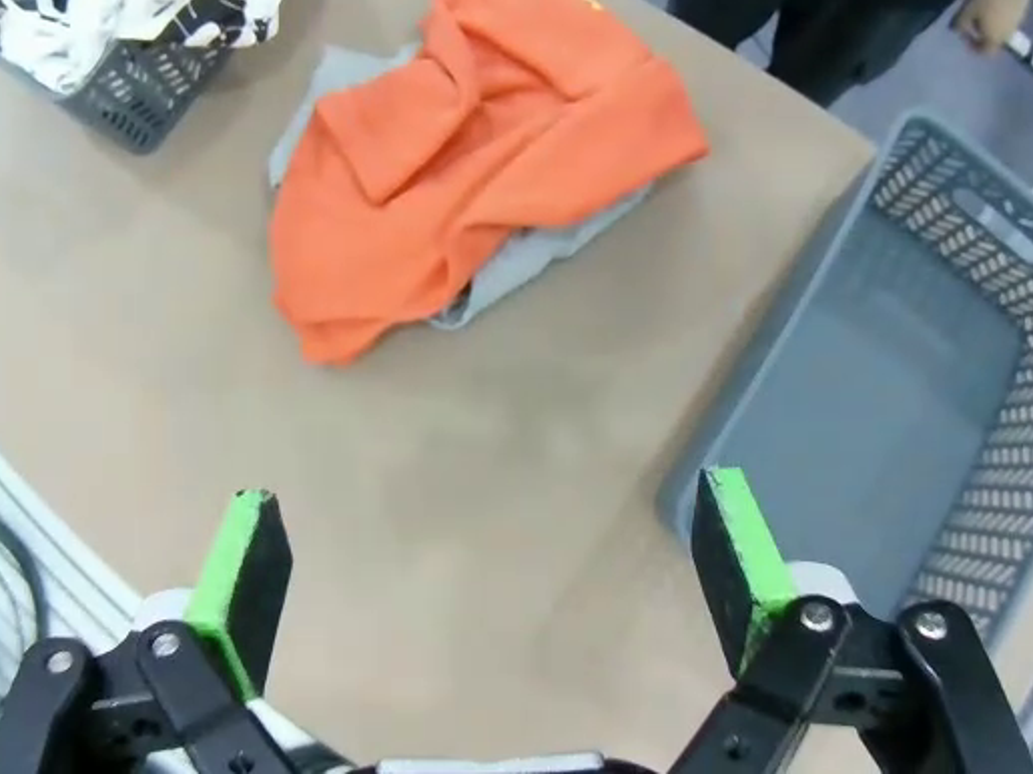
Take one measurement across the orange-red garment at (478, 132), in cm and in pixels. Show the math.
Actual size: about 29.1 cm
Endpoints: (273, 283), (625, 24)
Apparent size = sqrt((625 - 273)^2 + (283 - 24)^2) = 437 px
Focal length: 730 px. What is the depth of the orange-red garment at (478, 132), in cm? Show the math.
Depth = focal length * actual size / apparent size = 730 * 29.1 / 437 = 48.6 cm
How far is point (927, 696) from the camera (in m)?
0.078
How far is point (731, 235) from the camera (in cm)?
50.6
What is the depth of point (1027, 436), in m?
0.421
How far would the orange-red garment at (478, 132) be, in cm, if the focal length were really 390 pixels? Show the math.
Depth = focal length * actual size / apparent size = 390 * 29.1 / 437 = 26.0 cm
